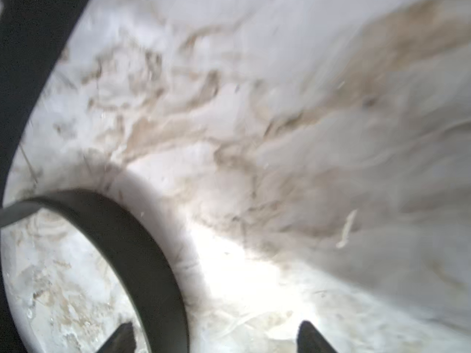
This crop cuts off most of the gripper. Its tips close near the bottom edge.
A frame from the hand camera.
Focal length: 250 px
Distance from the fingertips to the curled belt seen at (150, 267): 2 in.
